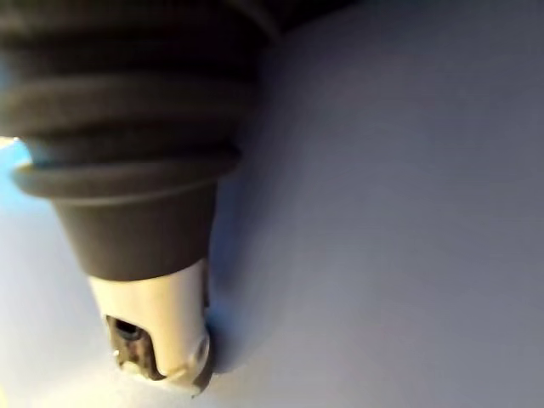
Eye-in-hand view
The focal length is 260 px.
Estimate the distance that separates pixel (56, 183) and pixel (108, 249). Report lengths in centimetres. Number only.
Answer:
2.2
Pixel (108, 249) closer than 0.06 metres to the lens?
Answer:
nope
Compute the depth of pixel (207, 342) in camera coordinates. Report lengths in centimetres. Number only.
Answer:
10.6
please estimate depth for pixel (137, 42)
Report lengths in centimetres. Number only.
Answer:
5.4
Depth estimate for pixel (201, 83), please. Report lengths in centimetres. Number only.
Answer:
6.2
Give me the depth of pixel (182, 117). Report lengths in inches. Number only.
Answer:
2.5
